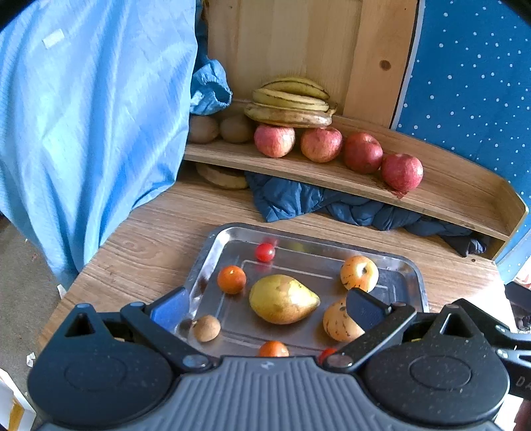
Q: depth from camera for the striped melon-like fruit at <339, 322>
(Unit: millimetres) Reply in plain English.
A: Along the camera's viewing axis, the striped melon-like fruit at <339, 322> is 221 mm out.
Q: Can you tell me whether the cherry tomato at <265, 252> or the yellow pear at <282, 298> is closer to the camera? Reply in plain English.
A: Checking the cherry tomato at <265, 252> against the yellow pear at <282, 298>, the one with less depth is the yellow pear.
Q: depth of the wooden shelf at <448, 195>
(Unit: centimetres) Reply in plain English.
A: Measured from the camera, the wooden shelf at <448, 195> is 36.0 cm away.
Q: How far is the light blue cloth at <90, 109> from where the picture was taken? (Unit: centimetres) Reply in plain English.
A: From the viewpoint of this photo, the light blue cloth at <90, 109> is 22.6 cm away.
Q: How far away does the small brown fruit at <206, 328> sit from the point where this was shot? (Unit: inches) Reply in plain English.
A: From the lens, the small brown fruit at <206, 328> is about 8.7 in away.
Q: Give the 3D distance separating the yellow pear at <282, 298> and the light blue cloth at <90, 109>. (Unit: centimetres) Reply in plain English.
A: The direct distance between the yellow pear at <282, 298> and the light blue cloth at <90, 109> works out to 32.9 cm.
